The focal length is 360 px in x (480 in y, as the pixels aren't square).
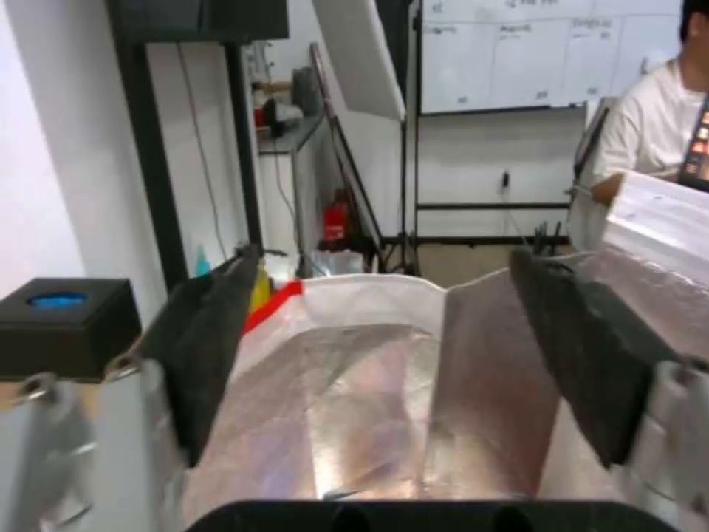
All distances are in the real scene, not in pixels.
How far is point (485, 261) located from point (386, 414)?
9.102 feet

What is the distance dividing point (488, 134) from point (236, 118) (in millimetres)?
2110

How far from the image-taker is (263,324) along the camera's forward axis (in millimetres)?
203

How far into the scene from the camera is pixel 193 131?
1.07m

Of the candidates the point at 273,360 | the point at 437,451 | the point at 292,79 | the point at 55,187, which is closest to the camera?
the point at 273,360

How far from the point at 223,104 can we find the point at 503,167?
2.28 m

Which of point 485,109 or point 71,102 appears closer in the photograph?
point 71,102

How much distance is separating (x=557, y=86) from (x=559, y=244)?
95.8cm

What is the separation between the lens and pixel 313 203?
2271 millimetres

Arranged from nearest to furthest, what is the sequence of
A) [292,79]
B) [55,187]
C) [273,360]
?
[273,360] → [55,187] → [292,79]

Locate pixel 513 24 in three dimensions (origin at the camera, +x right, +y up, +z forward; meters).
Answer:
(1.035, 1.175, 2.324)

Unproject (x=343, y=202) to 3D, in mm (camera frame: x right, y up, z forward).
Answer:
(-99, 383, 2955)

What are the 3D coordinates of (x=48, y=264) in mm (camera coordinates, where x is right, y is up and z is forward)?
(-590, 1, 686)

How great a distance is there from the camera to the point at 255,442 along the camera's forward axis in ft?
0.71

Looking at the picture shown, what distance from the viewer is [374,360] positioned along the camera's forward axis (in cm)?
23.9

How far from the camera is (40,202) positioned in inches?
25.38

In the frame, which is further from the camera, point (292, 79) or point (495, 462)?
point (292, 79)

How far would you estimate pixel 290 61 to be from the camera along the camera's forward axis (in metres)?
2.65

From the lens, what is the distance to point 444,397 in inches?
9.44

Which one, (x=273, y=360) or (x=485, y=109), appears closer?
(x=273, y=360)

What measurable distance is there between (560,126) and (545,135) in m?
0.11

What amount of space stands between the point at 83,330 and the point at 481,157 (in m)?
2.75

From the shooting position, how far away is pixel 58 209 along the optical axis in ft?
2.12
